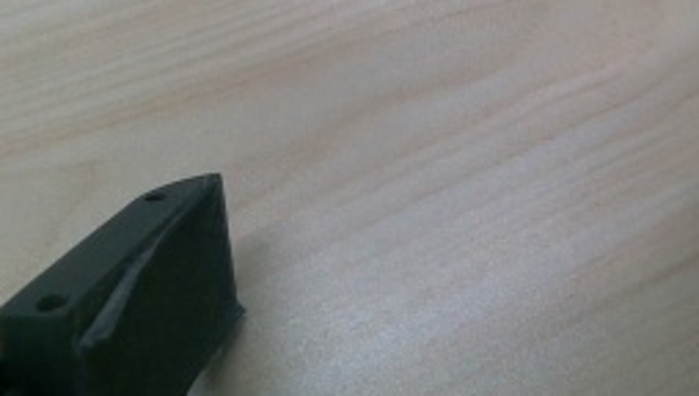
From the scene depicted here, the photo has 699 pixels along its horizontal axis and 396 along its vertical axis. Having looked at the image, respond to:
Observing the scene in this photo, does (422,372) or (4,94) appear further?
(4,94)

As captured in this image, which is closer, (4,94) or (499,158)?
(499,158)

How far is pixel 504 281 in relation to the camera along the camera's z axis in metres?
0.113

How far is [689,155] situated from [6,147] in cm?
14.6

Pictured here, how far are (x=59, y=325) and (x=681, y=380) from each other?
9.8cm

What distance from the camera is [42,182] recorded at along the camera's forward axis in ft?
0.439

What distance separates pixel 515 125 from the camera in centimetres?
12.5

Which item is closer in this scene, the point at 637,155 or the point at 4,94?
the point at 637,155

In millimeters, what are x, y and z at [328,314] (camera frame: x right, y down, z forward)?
(-3, 22, 115)

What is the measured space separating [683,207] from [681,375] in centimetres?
3.3

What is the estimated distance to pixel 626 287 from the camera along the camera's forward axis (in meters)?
0.109

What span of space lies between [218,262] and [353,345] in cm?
3.3

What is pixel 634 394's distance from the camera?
0.102 metres

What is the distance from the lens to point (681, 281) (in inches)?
4.26

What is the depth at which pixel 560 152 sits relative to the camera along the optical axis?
12.1cm

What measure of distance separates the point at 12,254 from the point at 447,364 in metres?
0.088

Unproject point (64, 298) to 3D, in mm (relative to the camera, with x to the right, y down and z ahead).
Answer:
(-29, 10, 67)

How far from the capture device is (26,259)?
0.419ft

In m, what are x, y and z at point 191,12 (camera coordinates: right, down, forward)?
(-0.037, -0.045, 0.146)

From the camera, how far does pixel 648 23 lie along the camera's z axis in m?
0.130

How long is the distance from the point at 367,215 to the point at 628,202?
5.3cm
